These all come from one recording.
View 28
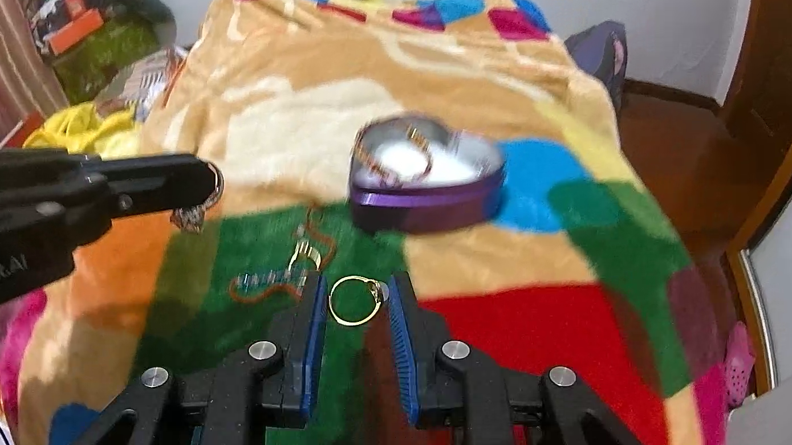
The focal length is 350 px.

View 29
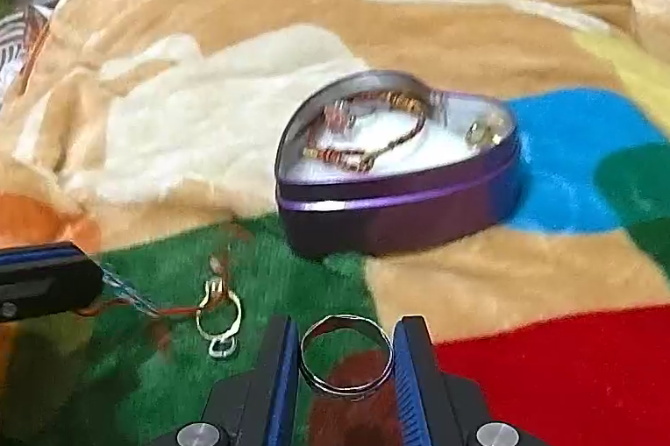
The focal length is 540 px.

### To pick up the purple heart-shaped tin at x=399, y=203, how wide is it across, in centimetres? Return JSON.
{"result_cm": 9.6}

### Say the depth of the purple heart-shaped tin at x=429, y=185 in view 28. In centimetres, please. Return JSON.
{"result_cm": 18.8}

